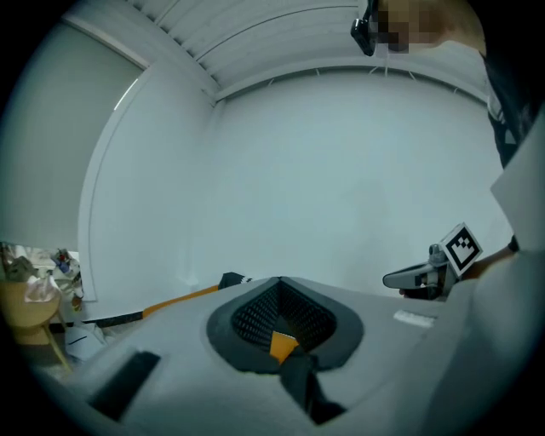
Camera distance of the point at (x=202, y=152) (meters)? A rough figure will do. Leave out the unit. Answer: 1.29
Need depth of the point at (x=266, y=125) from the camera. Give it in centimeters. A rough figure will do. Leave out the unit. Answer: 107
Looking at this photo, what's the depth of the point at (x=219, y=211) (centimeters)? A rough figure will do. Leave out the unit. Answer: 111
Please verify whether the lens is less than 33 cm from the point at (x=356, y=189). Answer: No.
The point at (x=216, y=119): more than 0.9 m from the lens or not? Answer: Yes.
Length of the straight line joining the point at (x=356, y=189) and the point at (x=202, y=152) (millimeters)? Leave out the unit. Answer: 1574
